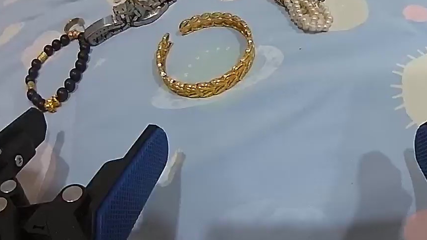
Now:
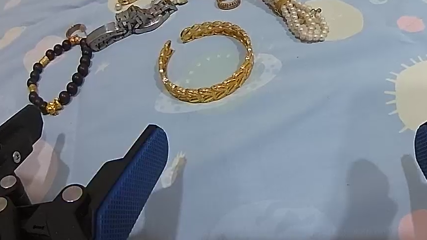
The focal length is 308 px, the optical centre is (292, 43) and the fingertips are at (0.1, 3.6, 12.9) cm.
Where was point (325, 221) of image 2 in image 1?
[327, 221]
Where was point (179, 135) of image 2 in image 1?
[178, 132]
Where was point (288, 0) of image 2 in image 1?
out of view
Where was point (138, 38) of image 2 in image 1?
[136, 31]
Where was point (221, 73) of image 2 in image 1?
[221, 66]
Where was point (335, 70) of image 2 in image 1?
[339, 62]
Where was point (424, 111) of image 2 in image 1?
out of view
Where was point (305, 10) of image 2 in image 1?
out of view
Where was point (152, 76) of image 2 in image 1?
[150, 71]
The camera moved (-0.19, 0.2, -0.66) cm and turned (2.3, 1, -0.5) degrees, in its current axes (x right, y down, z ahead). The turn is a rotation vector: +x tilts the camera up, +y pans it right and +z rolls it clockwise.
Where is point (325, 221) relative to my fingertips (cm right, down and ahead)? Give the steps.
Same point in image 1: (327, 221)
Lens distortion: noticeable, but triangulation still works here
With the camera's turn undone = (327, 221) rotated by (-2.3, -1, 0.5) degrees = (321, 238)
Parallax in y = 238 − 221 = 17 px
Pixels from centre = 238 − 43 = 195 px
Depth = (focal length × move down − pixels from centre × move ahead) ÷ parallax = (308 × 0.2 − 195 × (-0.66)) ÷ 17 = (61.6 − (-128.7)) ÷ 17 = 190.3 ÷ 17 = 11.2 cm
Right of the camera ≈ 1.4 cm
Down from the camera ≈ 7.4 cm
From the fingertips = (right, down, depth) − fingertips = (1.4, 7.4, 11.2) − (0.1, 3.6, 12.9) = (1.3, 3.8, -1.7) cm
Would the fingertips close on that exact spot? no
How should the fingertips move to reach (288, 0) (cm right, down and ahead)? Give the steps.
Same point in image 1: out of view, so can't triangulate
Depth ≈ 20.3 cm
Right of the camera = (x − centre x) × depth ÷ focal length = (288 − 292) × 20.3 ÷ 308 = -0.3 cm
Down from the camera = (y − centre y) × depth ÷ focal length = (0 − 43) × 20.3 ÷ 308 = -2.8 cm
From the fingertips = (right, down, depth) − fingertips = (-0.3, -2.8, 20.3) − (0.1, 3.6, 12.9) = (-0.4, -6.4, 7.4) cm
Would the fingertips close on that exact spot? no
